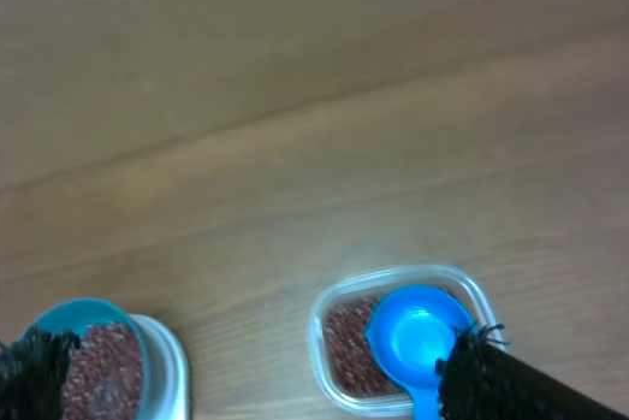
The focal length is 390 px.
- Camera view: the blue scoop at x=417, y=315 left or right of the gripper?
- Right.
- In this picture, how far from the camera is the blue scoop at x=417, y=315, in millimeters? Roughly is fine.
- About 379mm.
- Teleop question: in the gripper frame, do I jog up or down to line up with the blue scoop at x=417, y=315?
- Down.
